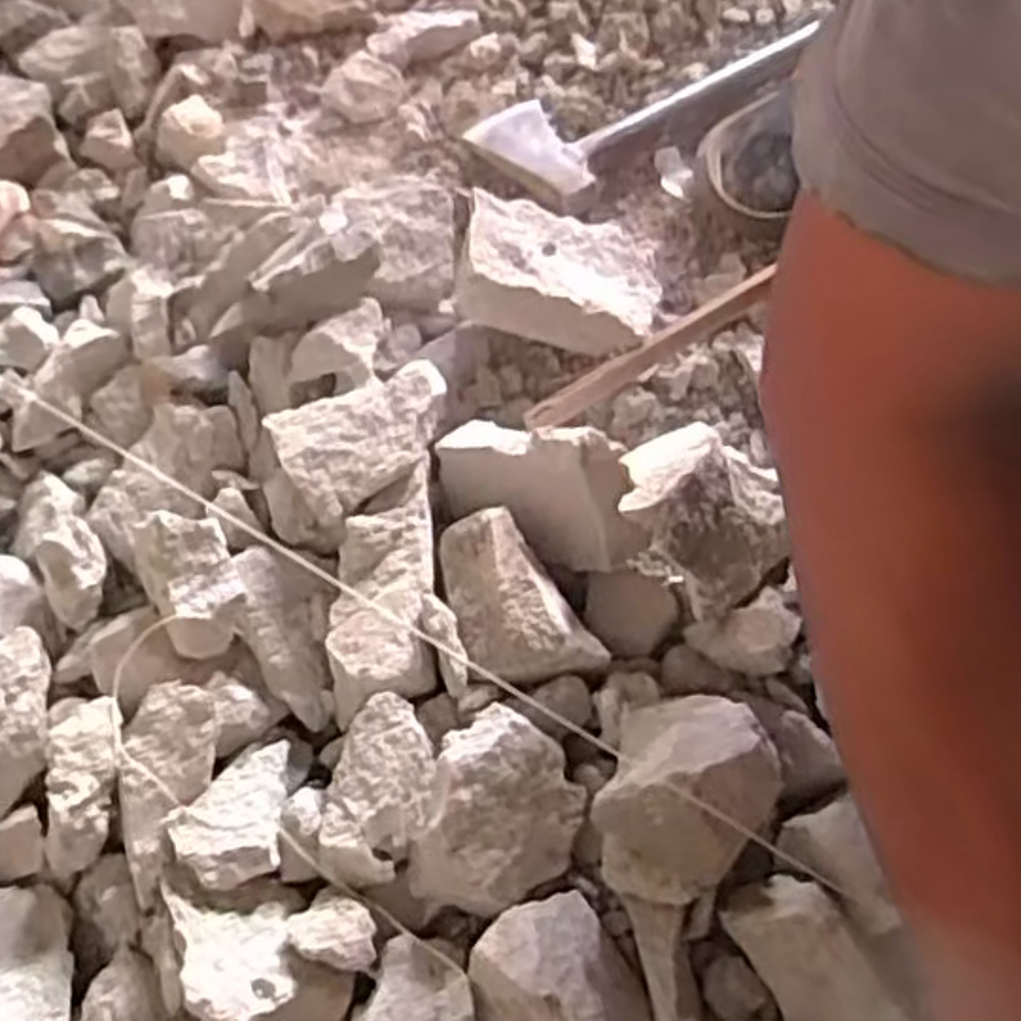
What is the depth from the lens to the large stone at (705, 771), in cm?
44.0
